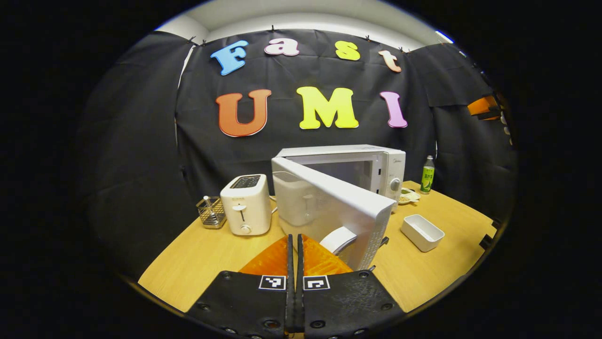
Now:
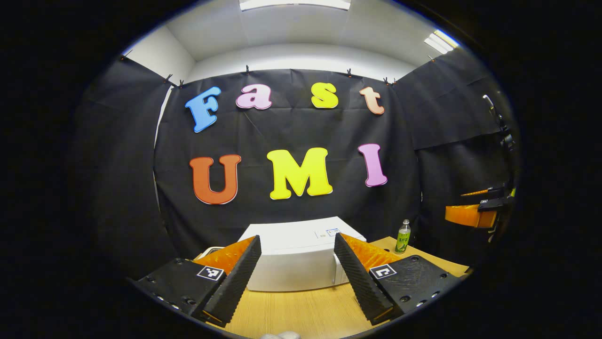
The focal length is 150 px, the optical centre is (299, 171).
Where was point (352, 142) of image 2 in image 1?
[374, 88]
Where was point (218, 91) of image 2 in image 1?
[245, 43]
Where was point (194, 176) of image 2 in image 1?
[220, 112]
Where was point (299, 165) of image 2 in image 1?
[327, 99]
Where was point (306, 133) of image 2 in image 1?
[332, 76]
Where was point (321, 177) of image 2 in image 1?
[348, 112]
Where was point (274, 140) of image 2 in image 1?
[303, 79]
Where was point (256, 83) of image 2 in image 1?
[282, 37]
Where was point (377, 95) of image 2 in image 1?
[394, 57]
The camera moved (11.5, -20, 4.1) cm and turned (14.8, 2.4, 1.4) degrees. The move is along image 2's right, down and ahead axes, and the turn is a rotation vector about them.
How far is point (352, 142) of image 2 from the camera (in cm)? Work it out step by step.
Same point in image 1: (374, 88)
Lens distortion: too large to triangulate
Depth by eye ≈ 84.9 cm
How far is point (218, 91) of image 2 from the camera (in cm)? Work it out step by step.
Same point in image 1: (245, 43)
Lens distortion: too large to triangulate
Depth by eye ≈ 74.9 cm
